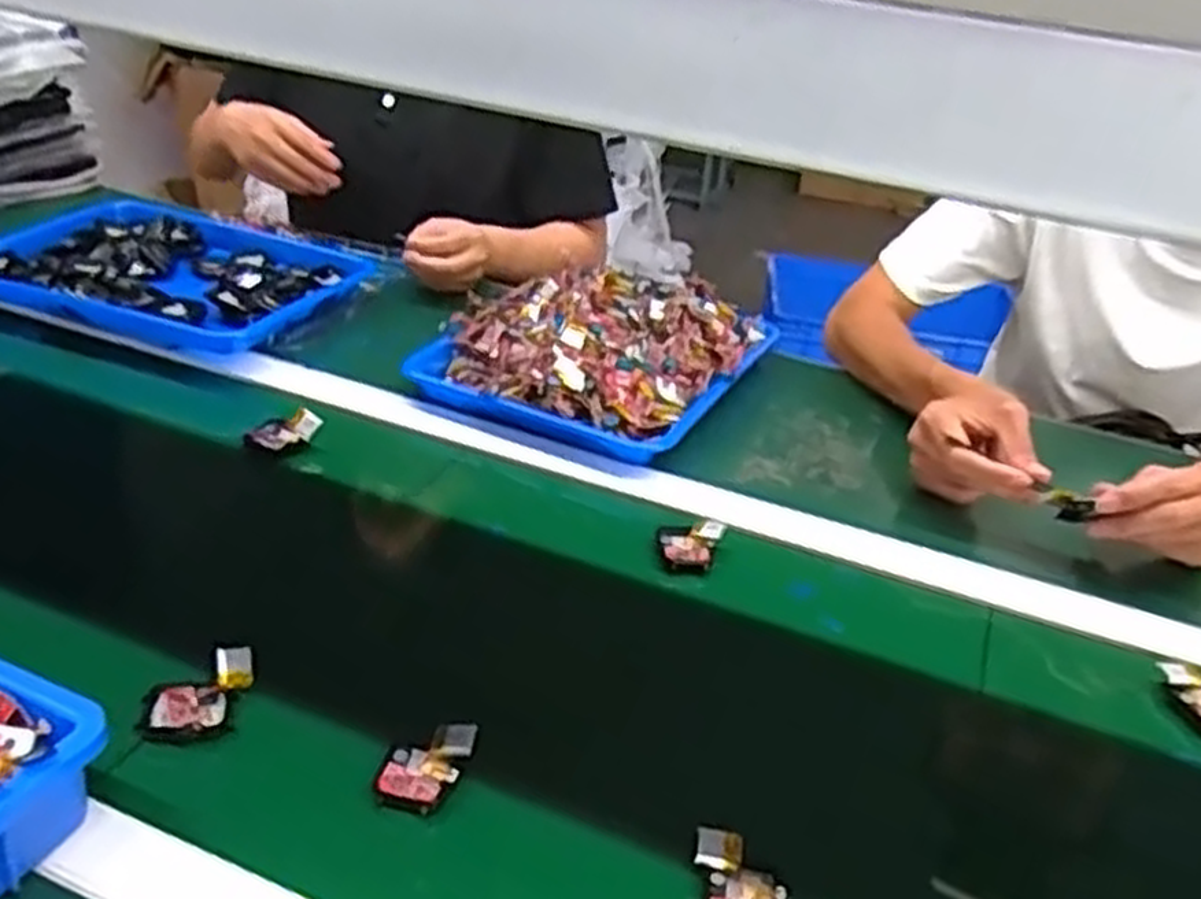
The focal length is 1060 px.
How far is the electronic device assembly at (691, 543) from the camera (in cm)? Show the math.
Edges: (656, 535), (724, 535)
Actual size ≈ 4.8 cm
Apparent size = 724 - 656 = 68 px
Distance = focal length × actual size / apparent size = 1060 × 4.8 / 68 = 74.8 cm
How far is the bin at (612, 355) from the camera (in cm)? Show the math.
Edges: (402, 373), (775, 329)
Actual size ≈ 34.2 cm
Apparent size = √((775 - 402)² + (373 - 329)²) = 376 px
Distance = focal length × actual size / apparent size = 1060 × 34.2 / 376 = 96.4 cm
